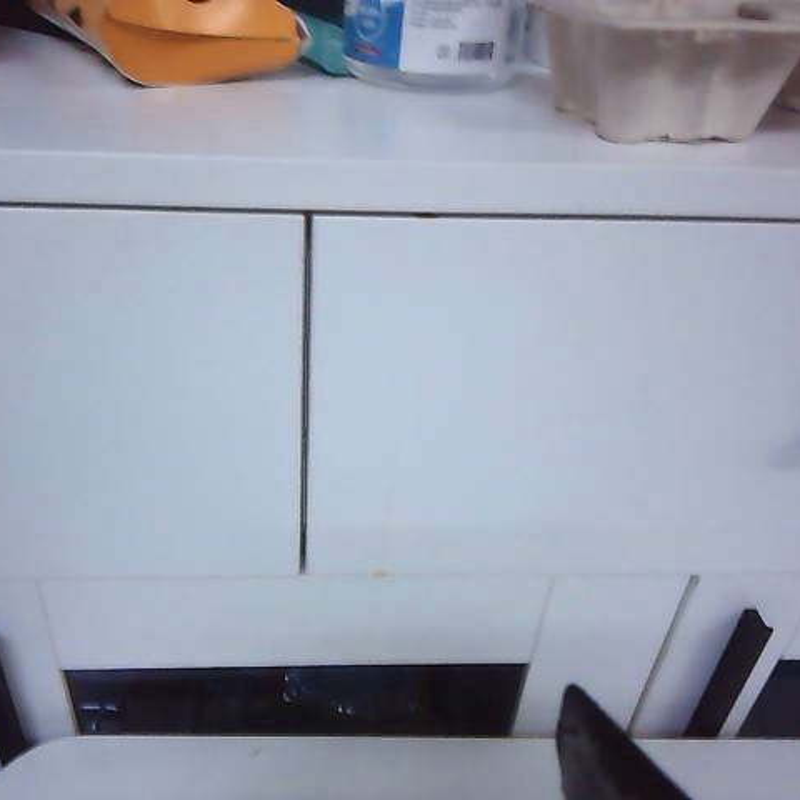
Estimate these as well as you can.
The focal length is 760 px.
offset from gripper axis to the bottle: right: 5 cm, up: 4 cm
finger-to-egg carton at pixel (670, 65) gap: 26 cm
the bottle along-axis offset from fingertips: 30 cm
